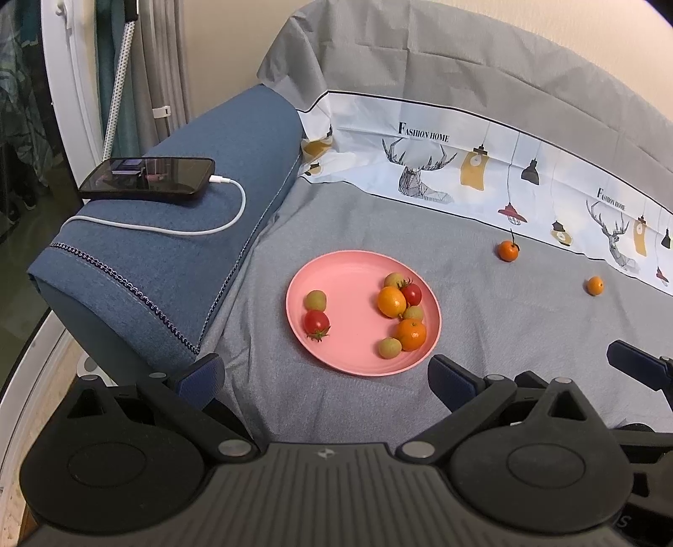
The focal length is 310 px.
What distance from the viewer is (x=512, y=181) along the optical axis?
2.157ft

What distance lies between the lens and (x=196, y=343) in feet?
0.98

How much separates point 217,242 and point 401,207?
37.9 centimetres

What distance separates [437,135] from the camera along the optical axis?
2.066 ft

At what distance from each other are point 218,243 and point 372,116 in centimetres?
51.0

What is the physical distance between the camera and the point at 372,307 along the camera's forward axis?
0.41 meters

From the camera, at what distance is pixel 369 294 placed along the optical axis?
42.3 cm

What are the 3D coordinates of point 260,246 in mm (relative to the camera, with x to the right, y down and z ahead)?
(-100, -51, 450)

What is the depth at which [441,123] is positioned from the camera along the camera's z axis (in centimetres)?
61.3

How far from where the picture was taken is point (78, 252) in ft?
0.72

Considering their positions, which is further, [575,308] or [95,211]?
[575,308]

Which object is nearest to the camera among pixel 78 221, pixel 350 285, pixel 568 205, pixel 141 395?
pixel 141 395

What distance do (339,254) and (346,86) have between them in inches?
16.83

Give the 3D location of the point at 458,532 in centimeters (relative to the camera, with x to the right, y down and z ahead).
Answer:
(2.1, 4.1, 3.5)

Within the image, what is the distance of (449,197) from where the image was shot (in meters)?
0.63

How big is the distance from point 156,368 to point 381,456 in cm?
25.9

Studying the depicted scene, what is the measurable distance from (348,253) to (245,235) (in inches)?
5.84

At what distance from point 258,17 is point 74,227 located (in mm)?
837

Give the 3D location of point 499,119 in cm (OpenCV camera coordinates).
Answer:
(39.8, -37.8, 57.9)

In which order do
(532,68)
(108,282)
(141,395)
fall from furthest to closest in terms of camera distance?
(532,68)
(108,282)
(141,395)

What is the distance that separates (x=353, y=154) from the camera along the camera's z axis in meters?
0.68

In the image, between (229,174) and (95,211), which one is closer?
(95,211)

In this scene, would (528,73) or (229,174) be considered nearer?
(229,174)
